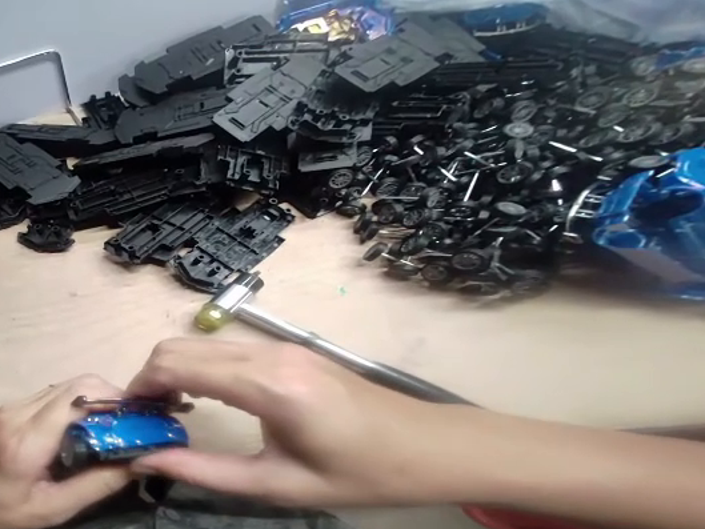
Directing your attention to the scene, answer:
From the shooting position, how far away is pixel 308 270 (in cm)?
39.6

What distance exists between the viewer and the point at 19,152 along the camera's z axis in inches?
13.49

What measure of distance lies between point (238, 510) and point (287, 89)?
0.465 meters

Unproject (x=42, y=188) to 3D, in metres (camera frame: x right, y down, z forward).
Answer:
(-0.242, -0.106, 0.327)

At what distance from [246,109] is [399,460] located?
0.366 metres

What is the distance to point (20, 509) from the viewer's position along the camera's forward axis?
0.420 feet

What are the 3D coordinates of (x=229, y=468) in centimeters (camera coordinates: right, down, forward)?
(-3.4, 10.3, 15.3)

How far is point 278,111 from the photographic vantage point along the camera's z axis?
1.373 feet

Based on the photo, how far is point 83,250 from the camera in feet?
1.084

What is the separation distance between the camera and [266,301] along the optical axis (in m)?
0.363

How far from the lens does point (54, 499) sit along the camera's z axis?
13.9 cm

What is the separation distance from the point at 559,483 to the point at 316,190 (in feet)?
1.043

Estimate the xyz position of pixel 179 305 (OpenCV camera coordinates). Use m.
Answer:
(-0.116, 0.035, 0.330)

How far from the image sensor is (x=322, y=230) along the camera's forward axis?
425 millimetres

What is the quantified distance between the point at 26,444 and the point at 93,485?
0.043m

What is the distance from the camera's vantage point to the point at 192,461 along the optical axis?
155 mm

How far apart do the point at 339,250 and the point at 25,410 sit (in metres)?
0.313
